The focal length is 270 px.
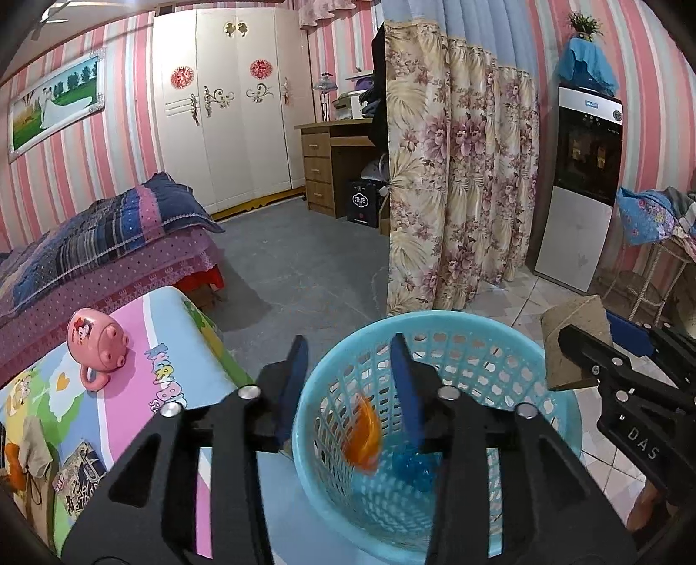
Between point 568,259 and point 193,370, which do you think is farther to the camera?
point 568,259

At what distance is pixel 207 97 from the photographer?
5.524 ft

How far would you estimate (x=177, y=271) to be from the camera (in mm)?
902

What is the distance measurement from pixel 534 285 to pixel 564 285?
0.656 ft

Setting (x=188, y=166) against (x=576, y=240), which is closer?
(x=576, y=240)

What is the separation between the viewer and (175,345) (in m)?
0.273

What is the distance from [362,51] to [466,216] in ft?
6.618

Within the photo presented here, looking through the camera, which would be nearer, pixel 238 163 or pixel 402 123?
pixel 402 123

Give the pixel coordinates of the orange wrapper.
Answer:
(363, 435)

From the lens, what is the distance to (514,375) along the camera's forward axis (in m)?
0.240

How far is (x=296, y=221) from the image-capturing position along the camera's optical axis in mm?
2027

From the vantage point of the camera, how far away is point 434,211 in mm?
608

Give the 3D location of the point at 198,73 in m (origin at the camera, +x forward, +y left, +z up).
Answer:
(1.519, 1.267, 1.730)

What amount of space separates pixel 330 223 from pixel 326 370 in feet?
5.835

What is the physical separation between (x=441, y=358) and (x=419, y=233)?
16.45 inches

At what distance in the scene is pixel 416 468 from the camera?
0.990 feet

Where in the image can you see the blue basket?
(544, 417)

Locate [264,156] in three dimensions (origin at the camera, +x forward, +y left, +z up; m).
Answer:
(2.292, 0.789, 1.141)

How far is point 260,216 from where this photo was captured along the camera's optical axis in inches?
87.34
